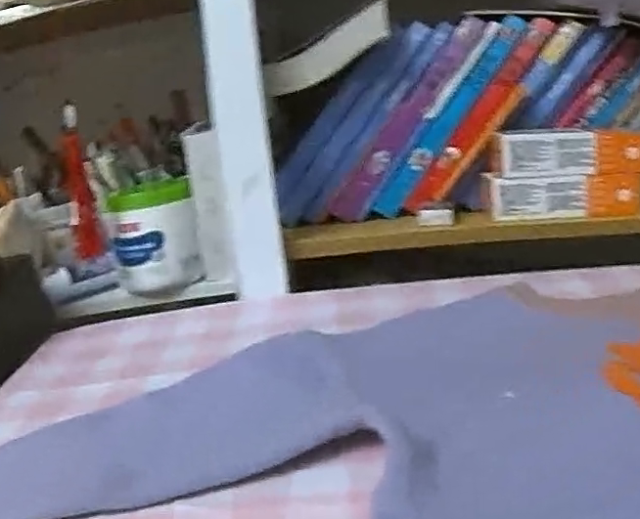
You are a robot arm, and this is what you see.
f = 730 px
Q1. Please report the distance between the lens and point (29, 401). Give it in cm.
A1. 47.2

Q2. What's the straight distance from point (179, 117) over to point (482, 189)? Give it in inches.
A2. 13.5

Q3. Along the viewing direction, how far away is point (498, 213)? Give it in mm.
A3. 645

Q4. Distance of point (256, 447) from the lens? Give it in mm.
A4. 347

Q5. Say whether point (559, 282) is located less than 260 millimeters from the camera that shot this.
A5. no

